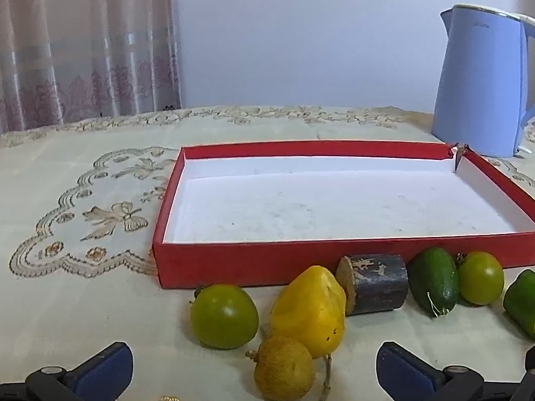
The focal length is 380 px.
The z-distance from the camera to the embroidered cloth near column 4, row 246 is 0.289 meters.
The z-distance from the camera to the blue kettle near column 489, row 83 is 0.444 meters.
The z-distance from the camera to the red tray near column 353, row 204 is 0.335 meters.
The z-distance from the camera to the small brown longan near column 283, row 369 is 0.158 meters.
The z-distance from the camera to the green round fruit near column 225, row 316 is 0.187 meters.
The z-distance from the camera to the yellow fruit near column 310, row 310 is 0.180 meters.
